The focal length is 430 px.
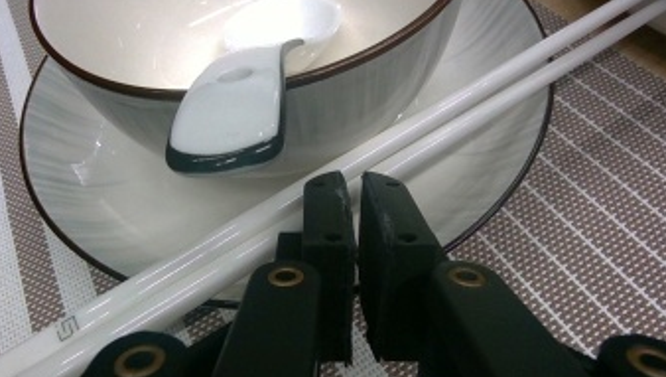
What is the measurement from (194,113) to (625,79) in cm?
17.6

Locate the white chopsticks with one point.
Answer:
[288,226]

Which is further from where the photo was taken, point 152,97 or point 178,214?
point 178,214

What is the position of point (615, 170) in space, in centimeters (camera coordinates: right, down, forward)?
(9.7, -0.6, 15.1)

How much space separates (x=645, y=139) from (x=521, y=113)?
0.196 ft

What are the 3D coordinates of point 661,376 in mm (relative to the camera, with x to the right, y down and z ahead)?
(40, 23, 53)

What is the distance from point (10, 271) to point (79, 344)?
0.093 m

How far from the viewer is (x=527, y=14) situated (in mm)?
148

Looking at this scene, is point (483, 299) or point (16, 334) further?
point (16, 334)

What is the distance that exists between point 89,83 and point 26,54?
17.1 cm

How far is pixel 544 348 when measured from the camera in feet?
0.177

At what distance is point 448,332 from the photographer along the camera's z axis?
0.203 feet

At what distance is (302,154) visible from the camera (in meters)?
0.095

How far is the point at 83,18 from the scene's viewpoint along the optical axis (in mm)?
117

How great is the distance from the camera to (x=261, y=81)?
7.0cm

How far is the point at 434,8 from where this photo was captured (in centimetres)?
9.0

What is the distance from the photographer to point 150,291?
0.087 meters
